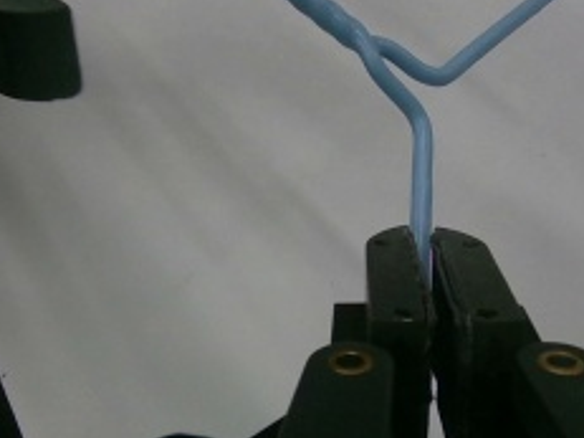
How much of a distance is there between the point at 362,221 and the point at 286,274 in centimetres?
3.2

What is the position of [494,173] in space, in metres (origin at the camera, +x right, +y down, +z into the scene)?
(0.071, -0.016, 0.184)

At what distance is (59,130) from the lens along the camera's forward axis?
0.262 meters

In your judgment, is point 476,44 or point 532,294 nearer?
point 532,294

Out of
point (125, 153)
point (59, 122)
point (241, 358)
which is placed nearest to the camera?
point (241, 358)

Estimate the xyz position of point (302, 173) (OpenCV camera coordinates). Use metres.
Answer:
(0.005, -0.017, 0.209)

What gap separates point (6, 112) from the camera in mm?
279

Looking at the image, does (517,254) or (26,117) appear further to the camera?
(26,117)

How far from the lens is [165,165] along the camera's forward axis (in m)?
0.232

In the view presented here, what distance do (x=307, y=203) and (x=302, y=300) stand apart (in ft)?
0.123

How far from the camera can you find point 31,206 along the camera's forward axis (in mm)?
243

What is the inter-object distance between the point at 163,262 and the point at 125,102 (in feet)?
0.287

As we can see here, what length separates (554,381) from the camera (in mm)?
60

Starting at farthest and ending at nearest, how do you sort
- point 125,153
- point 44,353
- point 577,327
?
point 125,153 > point 44,353 > point 577,327

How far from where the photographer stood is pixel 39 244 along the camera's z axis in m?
0.231

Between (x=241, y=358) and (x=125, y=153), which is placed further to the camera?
(x=125, y=153)

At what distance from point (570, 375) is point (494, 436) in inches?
0.60

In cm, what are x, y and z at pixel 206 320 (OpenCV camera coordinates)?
(-2.8, 3.4, 19.1)

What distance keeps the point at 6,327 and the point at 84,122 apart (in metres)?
0.094

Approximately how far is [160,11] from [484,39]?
0.160 meters

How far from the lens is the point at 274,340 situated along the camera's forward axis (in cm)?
17.9

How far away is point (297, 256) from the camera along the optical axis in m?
0.192

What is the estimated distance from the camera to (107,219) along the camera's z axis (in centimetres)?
22.7
